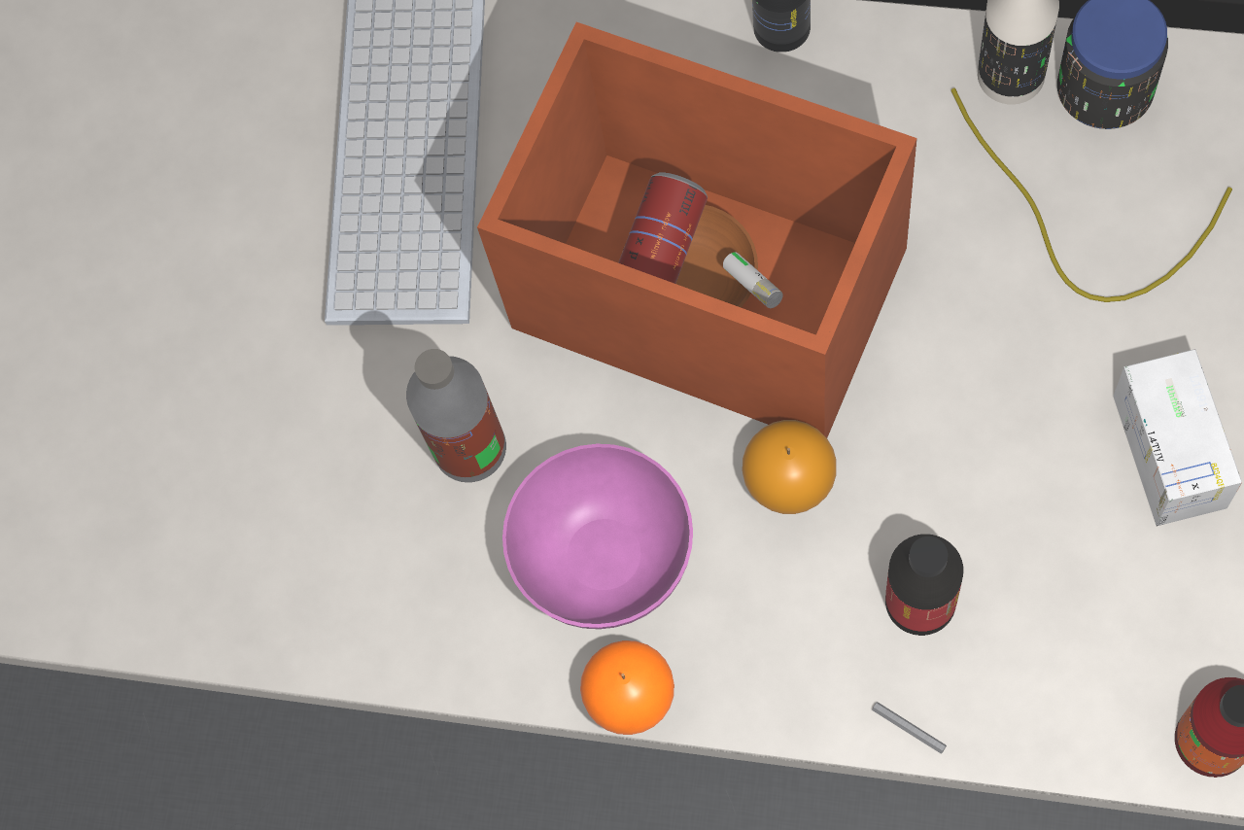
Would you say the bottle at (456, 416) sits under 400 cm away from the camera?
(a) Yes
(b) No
(a) Yes
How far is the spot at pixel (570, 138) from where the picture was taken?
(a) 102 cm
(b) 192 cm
(b) 192 cm
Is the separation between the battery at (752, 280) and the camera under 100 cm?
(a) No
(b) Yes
(a) No
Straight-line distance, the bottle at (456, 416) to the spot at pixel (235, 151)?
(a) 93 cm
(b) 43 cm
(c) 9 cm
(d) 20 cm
(b) 43 cm
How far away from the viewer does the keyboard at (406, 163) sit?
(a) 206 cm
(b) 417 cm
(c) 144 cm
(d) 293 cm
(a) 206 cm
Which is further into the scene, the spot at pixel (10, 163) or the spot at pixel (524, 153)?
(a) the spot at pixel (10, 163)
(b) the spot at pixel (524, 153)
(a) the spot at pixel (10, 163)
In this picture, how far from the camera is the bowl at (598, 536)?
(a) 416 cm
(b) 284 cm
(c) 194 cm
(c) 194 cm
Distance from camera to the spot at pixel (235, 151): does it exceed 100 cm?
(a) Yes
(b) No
(a) Yes
